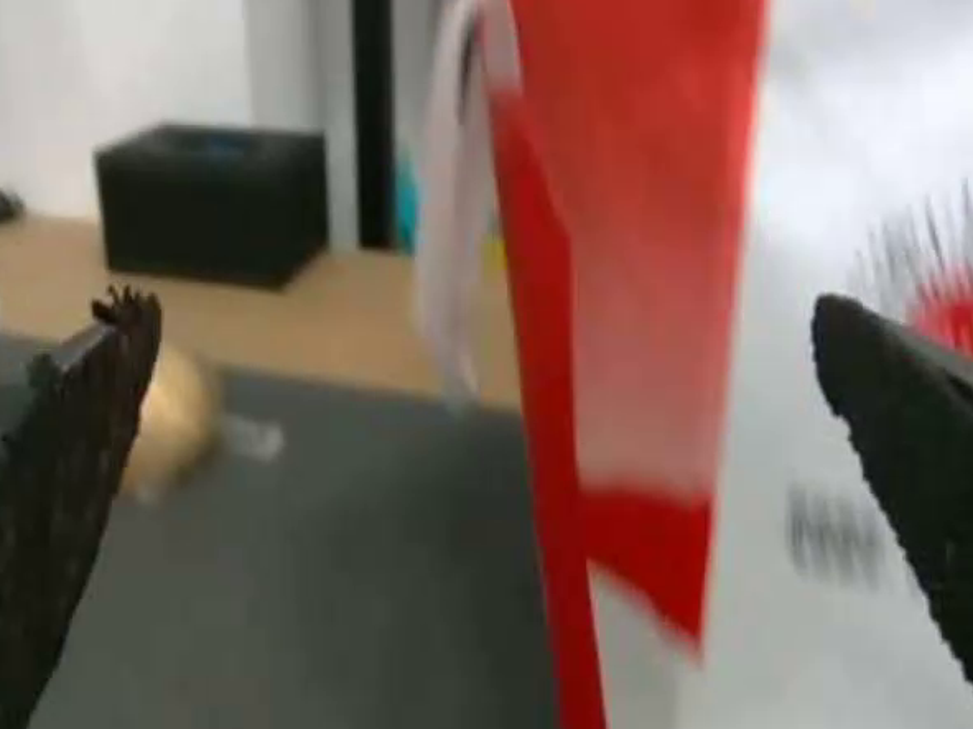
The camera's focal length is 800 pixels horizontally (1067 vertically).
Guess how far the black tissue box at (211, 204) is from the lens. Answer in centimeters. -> ~77.2 centimeters
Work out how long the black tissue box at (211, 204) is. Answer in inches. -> ~9.0 inches
